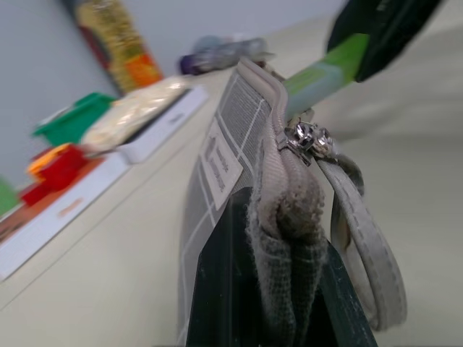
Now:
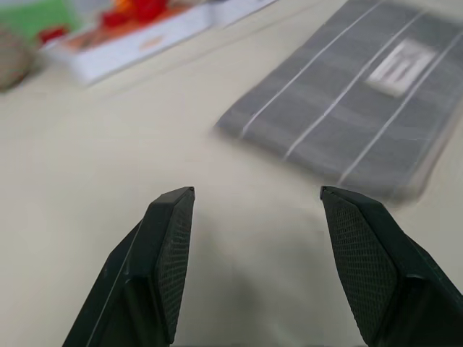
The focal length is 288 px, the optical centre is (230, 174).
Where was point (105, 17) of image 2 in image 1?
[23, 197]
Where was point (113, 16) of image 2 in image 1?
[30, 192]
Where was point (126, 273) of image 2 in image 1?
on the gripper
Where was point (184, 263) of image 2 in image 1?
on the gripper
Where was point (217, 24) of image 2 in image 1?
[137, 161]
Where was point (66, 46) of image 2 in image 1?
out of view
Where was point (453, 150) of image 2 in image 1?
hidden
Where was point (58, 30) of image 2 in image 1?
out of view
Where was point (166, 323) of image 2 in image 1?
on the gripper
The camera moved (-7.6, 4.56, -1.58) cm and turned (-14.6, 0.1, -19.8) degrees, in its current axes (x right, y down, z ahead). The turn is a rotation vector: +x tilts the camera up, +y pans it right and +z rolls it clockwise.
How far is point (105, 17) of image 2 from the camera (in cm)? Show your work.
Same point in image 1: (23, 197)
Lens distortion: small
With the camera's turn undone = (23, 197) rotated by (14.6, -0.1, 19.8) degrees = (31, 49)
Parallax in x = 31 - 105 = -74 px
Pixels from centre = 31 - 230 = -199 px
Depth = (focal length * move right - pixels from centre * move ahead) / parallax = (288 * (-7.6) - (-199) * (-1.58)) / (-74) = (-2188.8 - 314.42) / (-74) = -2503.22 / (-74) = 33.8 cm
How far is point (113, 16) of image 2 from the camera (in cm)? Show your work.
Same point in image 1: (30, 192)
Lens distortion: small
With the camera's turn undone = (30, 192) rotated by (14.6, -0.1, 19.8) degrees = (39, 46)
Parallax in x = 39 - 113 = -74 px
Pixels from centre = 39 - 230 = -191 px
Depth = (focal length * move right - pixels from centre * move ahead) / parallax = (288 * (-7.6) - (-191) * (-1.58)) / (-74) = (-2188.8 - 301.78) / (-74) = -2490.58 / (-74) = 33.7 cm
